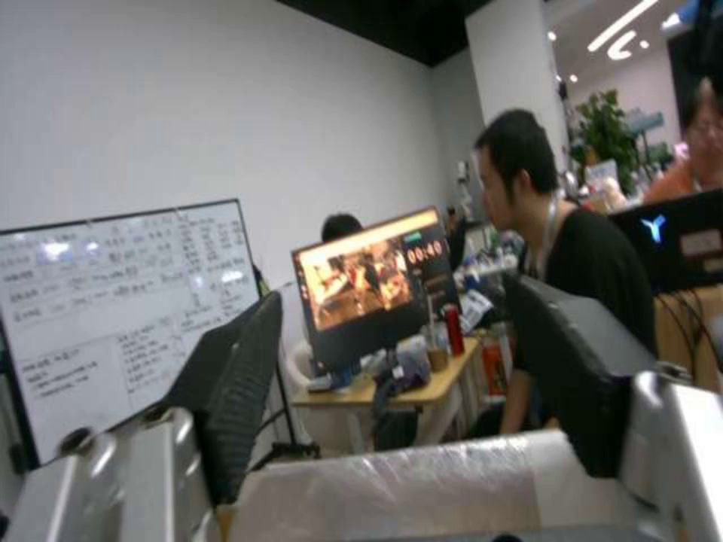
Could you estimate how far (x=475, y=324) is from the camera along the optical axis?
5.180ft

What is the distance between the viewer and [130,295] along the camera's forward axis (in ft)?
7.05

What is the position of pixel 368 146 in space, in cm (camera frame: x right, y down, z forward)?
(11.0, -120.6, 464.4)

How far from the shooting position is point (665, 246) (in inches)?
45.72

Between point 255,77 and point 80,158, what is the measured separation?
1593 millimetres

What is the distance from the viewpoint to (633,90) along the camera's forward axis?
5.29 m

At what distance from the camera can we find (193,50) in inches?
111.49

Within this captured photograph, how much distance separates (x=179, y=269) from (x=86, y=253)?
521mm

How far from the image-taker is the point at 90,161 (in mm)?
2170

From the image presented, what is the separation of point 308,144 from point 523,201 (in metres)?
3.01

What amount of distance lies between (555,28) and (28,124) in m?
6.38

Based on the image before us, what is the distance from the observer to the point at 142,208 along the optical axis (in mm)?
2375

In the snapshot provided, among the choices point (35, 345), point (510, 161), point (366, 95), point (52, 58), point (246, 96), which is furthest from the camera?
point (366, 95)

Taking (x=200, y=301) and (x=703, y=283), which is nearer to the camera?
(x=703, y=283)

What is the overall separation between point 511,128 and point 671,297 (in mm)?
635

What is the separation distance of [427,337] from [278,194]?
226.3 cm

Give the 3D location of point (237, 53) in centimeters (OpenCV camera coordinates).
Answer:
(-106.3, -143.4, 317.8)

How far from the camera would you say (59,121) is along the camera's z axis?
81.69 inches

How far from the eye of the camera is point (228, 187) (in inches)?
114.92

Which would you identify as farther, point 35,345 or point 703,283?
point 35,345

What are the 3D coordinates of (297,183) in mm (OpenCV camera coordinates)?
(-599, -655, 3552)

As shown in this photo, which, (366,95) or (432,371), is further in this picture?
(366,95)

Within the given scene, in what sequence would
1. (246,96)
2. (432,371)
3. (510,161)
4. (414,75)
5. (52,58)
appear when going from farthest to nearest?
(414,75)
(246,96)
(52,58)
(432,371)
(510,161)
